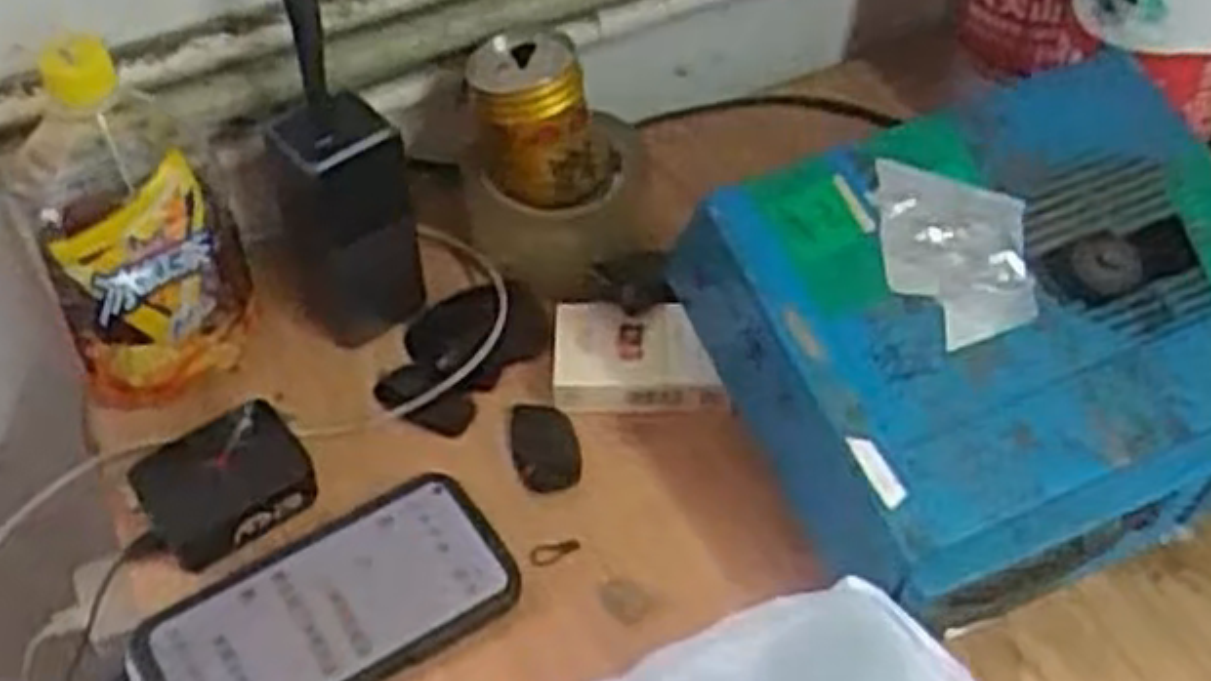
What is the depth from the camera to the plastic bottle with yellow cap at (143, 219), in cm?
68.7
